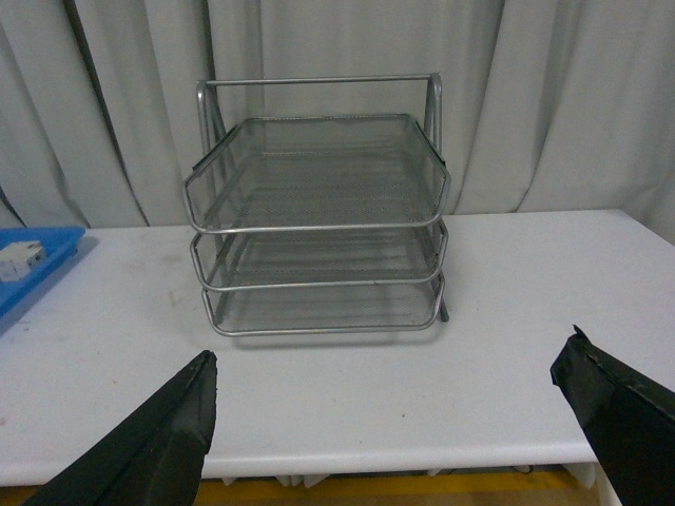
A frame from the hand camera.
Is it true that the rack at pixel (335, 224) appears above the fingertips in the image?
yes
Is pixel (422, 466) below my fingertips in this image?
yes
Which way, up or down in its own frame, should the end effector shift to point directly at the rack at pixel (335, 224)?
down
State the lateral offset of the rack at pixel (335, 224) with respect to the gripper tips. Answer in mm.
11 mm left
